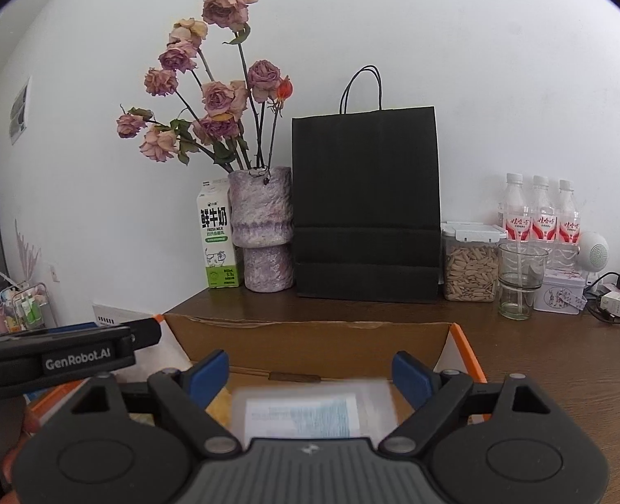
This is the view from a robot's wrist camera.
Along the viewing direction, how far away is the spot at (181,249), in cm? 79.6cm
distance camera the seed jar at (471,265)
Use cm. 46.2cm
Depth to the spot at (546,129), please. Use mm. 442mm
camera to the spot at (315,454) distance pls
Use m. 0.049m
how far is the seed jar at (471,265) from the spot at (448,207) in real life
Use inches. 5.7in
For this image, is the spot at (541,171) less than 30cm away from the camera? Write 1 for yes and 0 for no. 0
